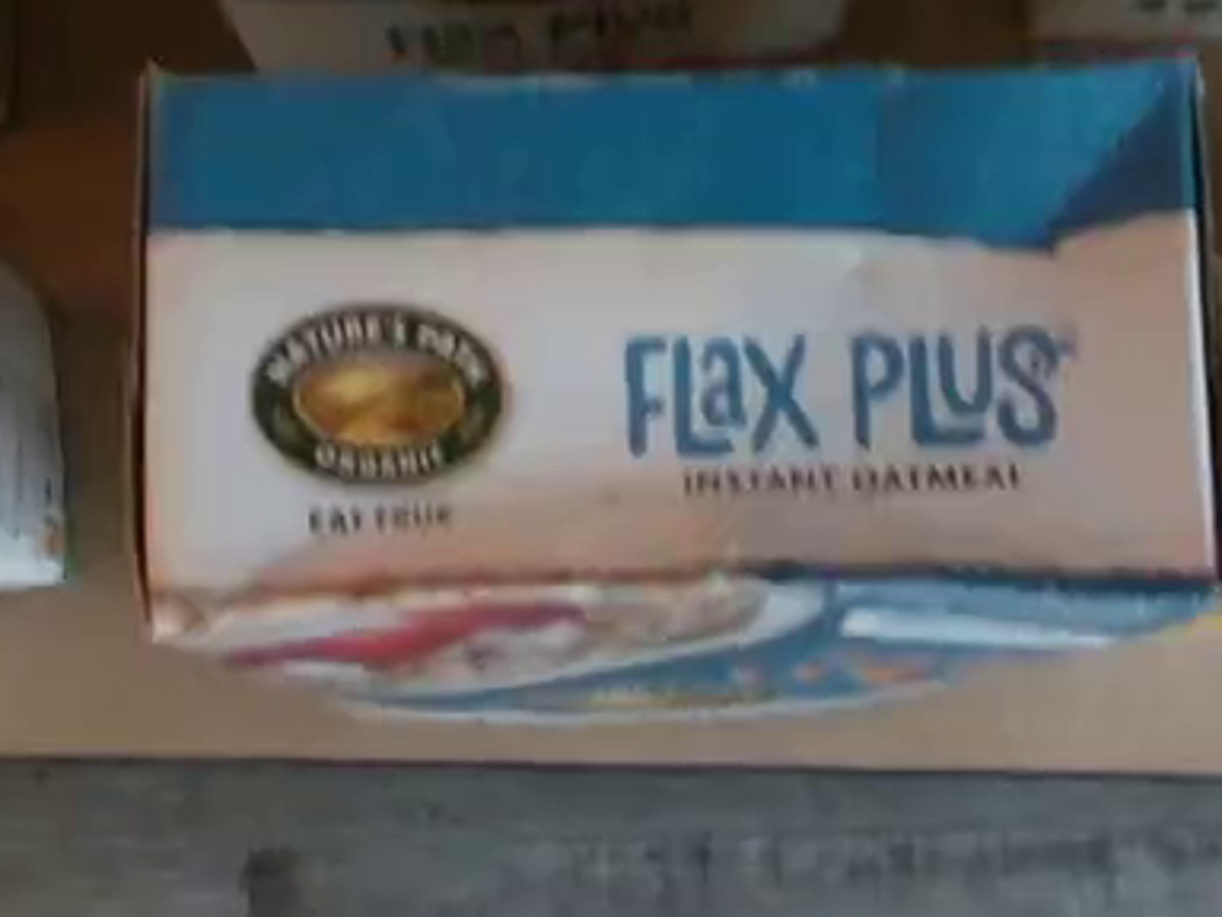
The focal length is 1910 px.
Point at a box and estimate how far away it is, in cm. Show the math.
Position in the image: (749, 393)
Edge pixels: (143, 402), (1203, 388)
Size in pixels = sqrt((1203 - 143)**2 + (402 - 388)**2) = 1060 px
Real size ~ 12.1 cm
Distance = focal length * real size / size in pixels = 1910 * 12.1 / 1060 = 21.8 cm
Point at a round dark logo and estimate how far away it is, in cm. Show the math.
Position in the image: (367, 393)
Edge pixels: (252, 396), (504, 396)
Size in pixels = 504 - 252 = 252 px
Real size ~ 2.9 cm
Distance = focal length * real size / size in pixels = 1910 * 2.9 / 252 = 22.0 cm
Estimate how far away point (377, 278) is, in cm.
22.4
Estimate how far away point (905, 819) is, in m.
0.487
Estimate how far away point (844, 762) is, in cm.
41.8
